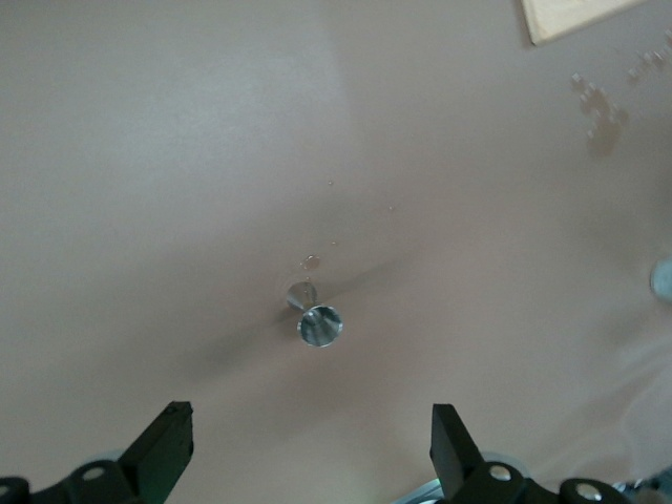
**Which is closest to the camera between pixel (165, 45) and the point near (572, 16)? Answer in a sentence.**
Pixel (165, 45) is closest.

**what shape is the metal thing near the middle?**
it's like an hourglass, with two flared ends joined at a narrow waist.

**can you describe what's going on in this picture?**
a small shiny metal item, narrow in the middle and wider at both ends, sits on a plain pale surface with a few drops of liquid near it. there's more spilled liquid toward the upper right, plus the corner of a cream-colored flat thing at the top edge. two black gripper fingers poke in from the bottom.

**Is the wet spill near (601, 103) more in the foreground than pixel (180, 138)? Reply YES or NO.**
NO

